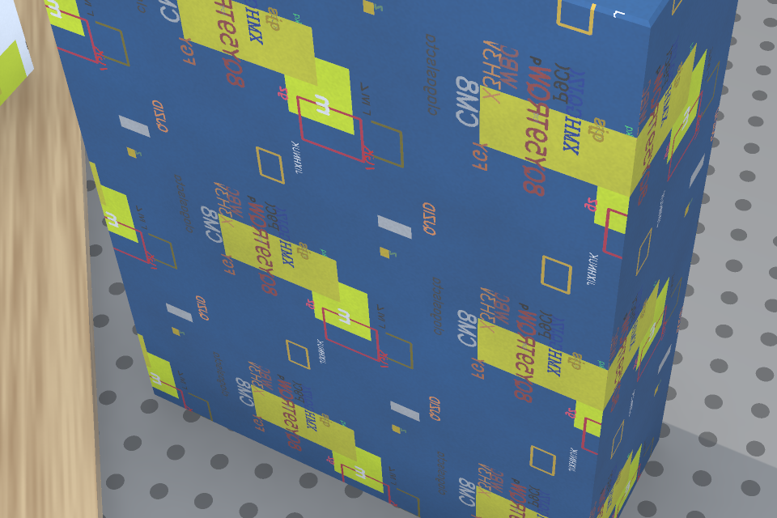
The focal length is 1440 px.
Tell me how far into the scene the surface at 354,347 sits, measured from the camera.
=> Roughly 384 millimeters from the viewpoint.
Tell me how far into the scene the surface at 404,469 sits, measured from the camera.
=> Roughly 418 millimeters from the viewpoint.
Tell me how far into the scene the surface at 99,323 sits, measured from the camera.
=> Roughly 489 millimeters from the viewpoint.
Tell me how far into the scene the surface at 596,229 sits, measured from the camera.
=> Roughly 302 millimeters from the viewpoint.
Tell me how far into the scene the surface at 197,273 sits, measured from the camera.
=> Roughly 399 millimeters from the viewpoint.
